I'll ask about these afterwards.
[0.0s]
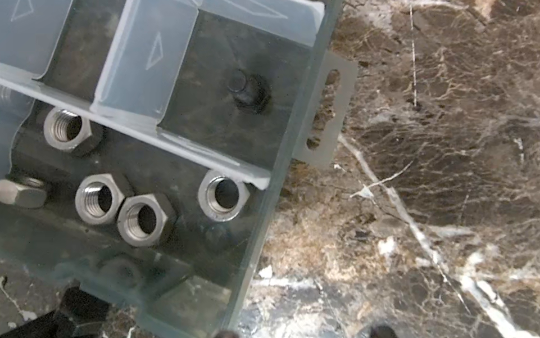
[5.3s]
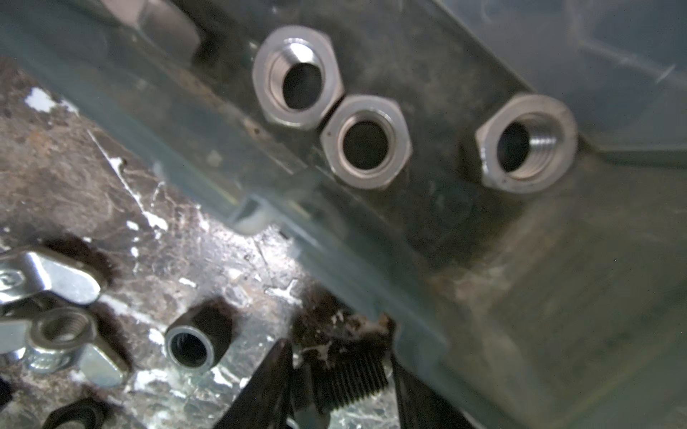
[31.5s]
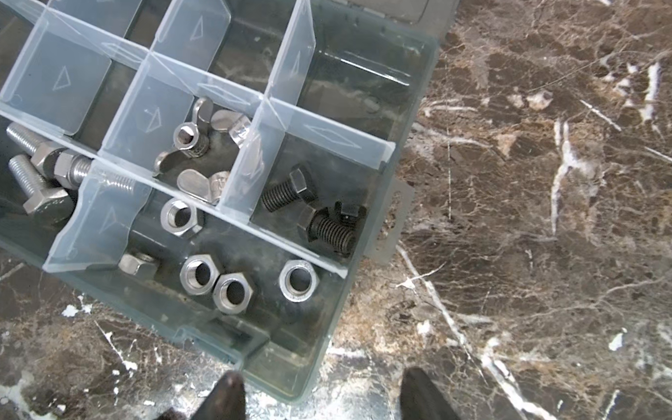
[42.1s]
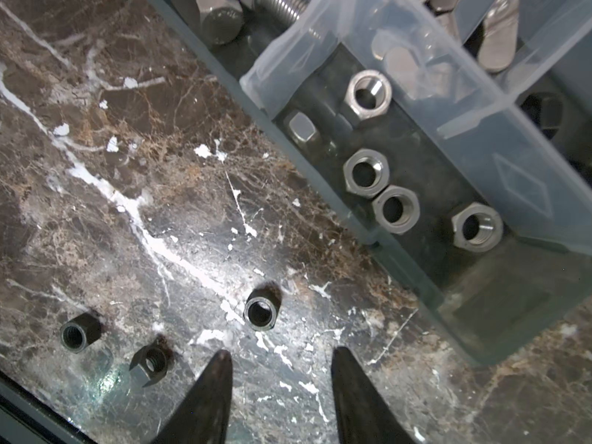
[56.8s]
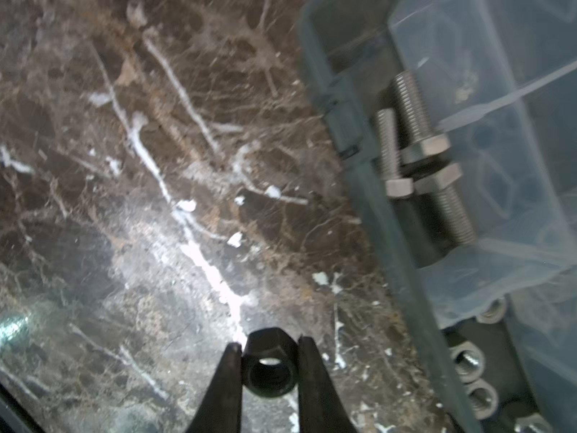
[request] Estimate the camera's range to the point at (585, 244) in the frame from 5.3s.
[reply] Somewhere near 0.062 m.
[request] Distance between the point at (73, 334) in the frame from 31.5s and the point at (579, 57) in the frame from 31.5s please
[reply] It's about 0.386 m.
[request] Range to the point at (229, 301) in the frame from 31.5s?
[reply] Maybe 0.214 m.
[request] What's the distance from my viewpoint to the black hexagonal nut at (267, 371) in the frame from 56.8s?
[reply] Close to 0.092 m.
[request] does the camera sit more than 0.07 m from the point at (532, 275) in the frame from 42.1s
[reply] yes
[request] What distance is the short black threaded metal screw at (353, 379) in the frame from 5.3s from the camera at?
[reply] Approximately 0.088 m.
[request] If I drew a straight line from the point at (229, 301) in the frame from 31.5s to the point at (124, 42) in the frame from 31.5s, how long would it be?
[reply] Roughly 0.157 m in a straight line.
